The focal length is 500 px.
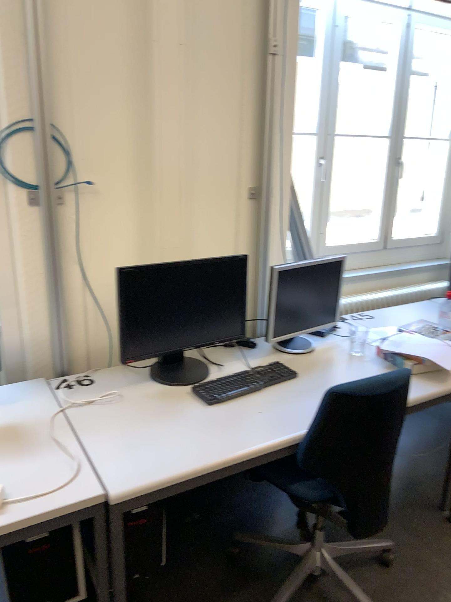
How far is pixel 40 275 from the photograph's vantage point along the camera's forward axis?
76.0 inches

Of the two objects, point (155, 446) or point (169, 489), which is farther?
point (155, 446)

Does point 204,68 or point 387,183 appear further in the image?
point 387,183

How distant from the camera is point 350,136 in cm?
329

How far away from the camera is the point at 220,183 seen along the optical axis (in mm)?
2281

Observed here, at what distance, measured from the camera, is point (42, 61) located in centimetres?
174

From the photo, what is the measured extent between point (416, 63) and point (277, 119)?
6.61 feet

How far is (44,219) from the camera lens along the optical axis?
1.87 metres

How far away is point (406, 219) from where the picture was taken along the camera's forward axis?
386 centimetres

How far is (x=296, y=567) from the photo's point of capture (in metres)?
1.92

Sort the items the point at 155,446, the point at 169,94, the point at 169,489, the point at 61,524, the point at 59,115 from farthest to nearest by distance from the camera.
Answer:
the point at 169,94
the point at 59,115
the point at 155,446
the point at 169,489
the point at 61,524

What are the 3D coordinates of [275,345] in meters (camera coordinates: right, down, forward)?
(0.23, 0.24, 2.30)

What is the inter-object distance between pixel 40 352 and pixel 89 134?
89cm

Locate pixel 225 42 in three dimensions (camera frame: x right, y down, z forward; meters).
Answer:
(0.00, -1.07, 2.12)

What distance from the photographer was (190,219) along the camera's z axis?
223 cm

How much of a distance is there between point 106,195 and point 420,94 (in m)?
2.99

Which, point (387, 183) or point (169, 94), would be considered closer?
point (169, 94)

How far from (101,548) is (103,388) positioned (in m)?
0.60

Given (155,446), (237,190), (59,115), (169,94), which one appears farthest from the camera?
(237,190)

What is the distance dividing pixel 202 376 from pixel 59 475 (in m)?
0.72

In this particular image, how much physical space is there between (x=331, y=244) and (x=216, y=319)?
1601 millimetres

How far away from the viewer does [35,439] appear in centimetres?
155

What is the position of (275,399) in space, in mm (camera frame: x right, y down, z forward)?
(186, 390, 1850)
